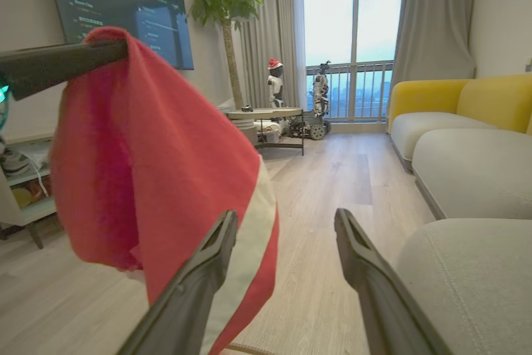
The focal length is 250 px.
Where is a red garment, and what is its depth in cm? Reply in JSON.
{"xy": [151, 174], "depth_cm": 19.0}
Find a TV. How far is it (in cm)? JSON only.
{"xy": [153, 18], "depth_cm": 215.1}
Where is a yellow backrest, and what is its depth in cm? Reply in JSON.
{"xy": [497, 99], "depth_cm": 171.0}
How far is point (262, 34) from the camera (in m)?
3.496
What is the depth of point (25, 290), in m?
0.888
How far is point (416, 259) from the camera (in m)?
0.456
